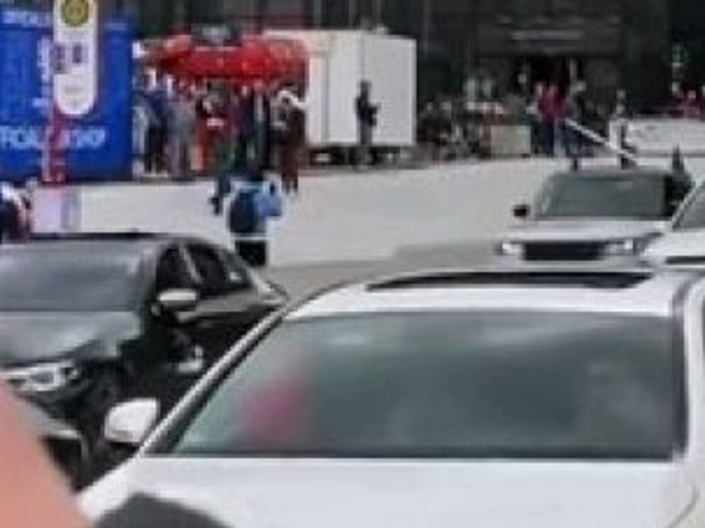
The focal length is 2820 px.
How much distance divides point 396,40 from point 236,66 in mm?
6507

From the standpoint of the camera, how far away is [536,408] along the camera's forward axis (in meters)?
7.63

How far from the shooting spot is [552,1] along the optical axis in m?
64.3

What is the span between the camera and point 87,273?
1662 cm

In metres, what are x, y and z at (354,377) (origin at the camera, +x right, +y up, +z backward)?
(0.01, -0.32, -7.95)

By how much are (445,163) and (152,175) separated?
9390mm

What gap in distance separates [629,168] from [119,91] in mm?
12880

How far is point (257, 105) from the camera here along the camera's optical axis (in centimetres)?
4141

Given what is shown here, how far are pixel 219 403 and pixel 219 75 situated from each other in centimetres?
3810

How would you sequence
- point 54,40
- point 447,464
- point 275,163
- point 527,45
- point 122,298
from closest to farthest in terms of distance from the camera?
point 447,464 → point 122,298 → point 54,40 → point 275,163 → point 527,45

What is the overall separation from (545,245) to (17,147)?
46.2 ft

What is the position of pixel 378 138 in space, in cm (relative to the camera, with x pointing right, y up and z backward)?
(45, 222, -4990)

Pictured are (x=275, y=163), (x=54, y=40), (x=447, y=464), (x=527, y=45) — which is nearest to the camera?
(x=447, y=464)

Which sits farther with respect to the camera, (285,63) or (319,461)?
(285,63)

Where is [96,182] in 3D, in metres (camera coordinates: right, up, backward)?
(-3.64, 1.16, -40.29)

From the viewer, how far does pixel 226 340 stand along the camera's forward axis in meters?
16.8

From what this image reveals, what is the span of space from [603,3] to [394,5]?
16.6 ft

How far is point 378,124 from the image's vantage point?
4990cm

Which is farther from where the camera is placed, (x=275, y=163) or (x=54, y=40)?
(x=275, y=163)

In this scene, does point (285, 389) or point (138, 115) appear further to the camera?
point (138, 115)

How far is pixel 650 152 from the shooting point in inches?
2028

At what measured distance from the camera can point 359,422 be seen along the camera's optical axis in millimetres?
7677

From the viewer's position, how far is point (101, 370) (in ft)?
50.3
